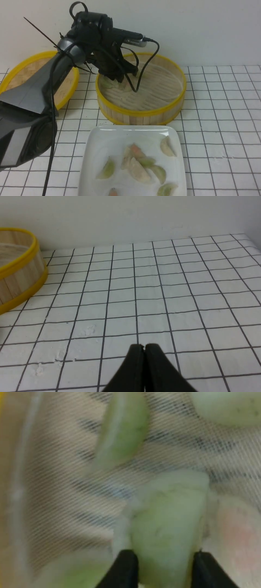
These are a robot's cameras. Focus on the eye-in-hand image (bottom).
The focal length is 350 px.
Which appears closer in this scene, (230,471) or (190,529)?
(190,529)

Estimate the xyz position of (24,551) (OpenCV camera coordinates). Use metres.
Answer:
(-0.051, 0.030, 0.172)

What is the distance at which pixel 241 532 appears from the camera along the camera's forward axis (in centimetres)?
14.7

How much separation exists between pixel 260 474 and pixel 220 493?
19mm

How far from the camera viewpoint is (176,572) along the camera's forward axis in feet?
0.35

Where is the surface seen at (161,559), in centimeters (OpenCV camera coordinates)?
(1.0, 2.2, 10.9)

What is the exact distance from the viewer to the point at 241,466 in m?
0.15

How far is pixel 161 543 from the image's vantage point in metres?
0.11

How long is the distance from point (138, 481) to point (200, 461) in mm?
29

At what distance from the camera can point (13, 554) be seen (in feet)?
0.56

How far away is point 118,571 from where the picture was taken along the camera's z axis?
99 mm

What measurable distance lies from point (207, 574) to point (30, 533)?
0.334ft

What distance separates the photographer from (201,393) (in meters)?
0.13

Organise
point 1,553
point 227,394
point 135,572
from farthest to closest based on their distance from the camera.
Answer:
point 1,553 → point 227,394 → point 135,572

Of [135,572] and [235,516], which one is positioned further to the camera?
[235,516]

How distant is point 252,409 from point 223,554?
2.44 inches

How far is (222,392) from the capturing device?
13.1cm

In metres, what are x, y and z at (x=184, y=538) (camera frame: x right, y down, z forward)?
(0.017, 0.015, 0.108)

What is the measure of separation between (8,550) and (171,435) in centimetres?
9.4

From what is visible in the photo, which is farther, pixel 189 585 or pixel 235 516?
pixel 235 516

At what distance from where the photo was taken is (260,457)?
5.75 inches

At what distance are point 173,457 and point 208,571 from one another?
0.215 feet

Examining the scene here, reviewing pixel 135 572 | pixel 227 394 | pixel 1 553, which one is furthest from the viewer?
pixel 1 553
